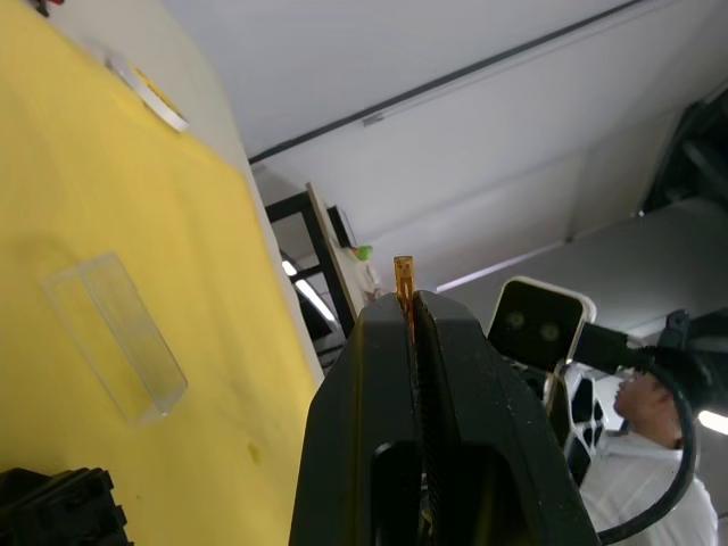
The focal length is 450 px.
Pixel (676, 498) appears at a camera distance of 19.3 cm.
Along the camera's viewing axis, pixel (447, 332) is 7.3 cm out.
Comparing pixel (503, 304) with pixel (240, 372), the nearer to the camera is pixel (503, 304).
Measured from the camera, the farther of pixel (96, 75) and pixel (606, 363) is pixel (96, 75).
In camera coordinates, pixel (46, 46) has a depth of 31.7 cm.
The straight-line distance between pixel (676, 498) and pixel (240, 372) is 32.9 cm.
